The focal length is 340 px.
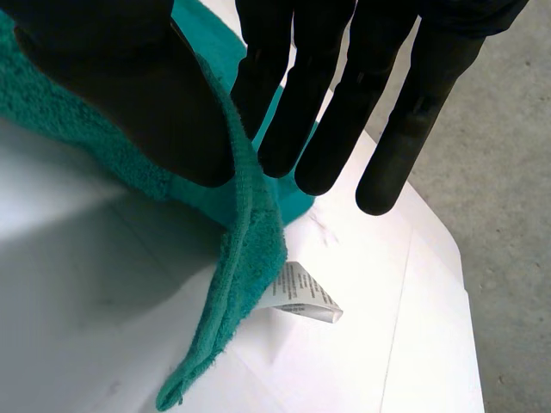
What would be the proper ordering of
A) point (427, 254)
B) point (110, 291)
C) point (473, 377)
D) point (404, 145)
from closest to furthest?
point (404, 145), point (110, 291), point (473, 377), point (427, 254)

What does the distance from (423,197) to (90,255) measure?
609mm

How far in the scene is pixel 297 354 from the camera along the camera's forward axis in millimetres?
202

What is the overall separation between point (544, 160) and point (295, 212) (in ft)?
1.634

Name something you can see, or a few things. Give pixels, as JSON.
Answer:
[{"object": "white label", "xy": [301, 293]}]

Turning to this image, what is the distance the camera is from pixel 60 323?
13.2cm

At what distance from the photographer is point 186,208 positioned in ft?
0.678

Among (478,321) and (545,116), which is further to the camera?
(478,321)

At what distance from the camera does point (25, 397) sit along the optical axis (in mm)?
114

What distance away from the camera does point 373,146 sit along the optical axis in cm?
60.4

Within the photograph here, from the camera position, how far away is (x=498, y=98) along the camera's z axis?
53.8cm

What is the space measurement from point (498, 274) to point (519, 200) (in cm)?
14.9

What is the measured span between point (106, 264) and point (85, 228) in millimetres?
20

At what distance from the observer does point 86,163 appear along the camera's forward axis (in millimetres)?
176

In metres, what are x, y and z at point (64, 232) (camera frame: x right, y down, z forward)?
(-0.093, 0.013, 0.150)

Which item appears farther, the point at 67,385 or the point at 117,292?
the point at 117,292

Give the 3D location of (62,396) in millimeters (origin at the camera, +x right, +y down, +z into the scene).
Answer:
(-75, 69, 121)

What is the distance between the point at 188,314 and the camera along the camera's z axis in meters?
0.170
